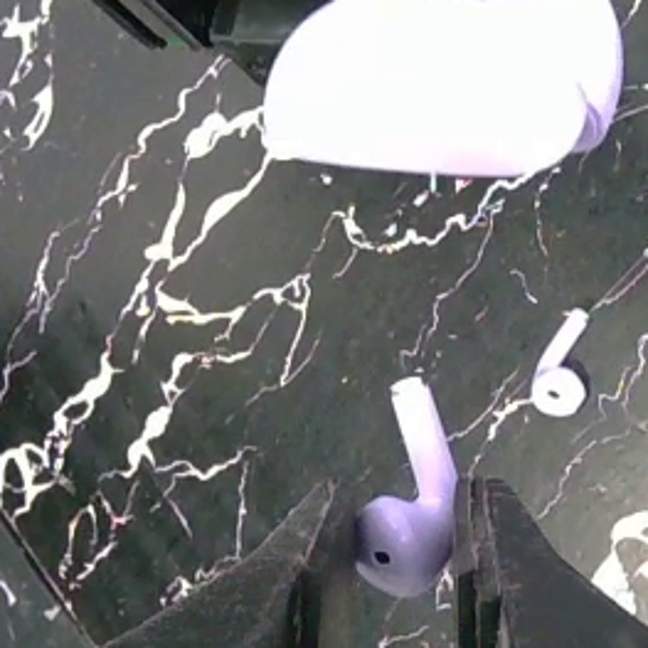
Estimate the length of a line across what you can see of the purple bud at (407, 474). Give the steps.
Physical span ≈ 3.3 cm
Endpoints: (400, 597), (414, 378)
Span in pixels = √((414 - 400)² + (597 - 378)²) = 219 px
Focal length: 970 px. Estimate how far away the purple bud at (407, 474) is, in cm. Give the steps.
Depth = focal length · physical span / span in pixels = 970 · 3.3 / 219 = 14.6 cm
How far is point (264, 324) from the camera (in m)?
0.35
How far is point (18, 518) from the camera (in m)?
0.41
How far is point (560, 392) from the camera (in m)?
0.29
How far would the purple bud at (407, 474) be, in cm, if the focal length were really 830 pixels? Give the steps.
Depth = focal length · physical span / span in pixels = 830 · 3.3 / 219 = 12.5 cm
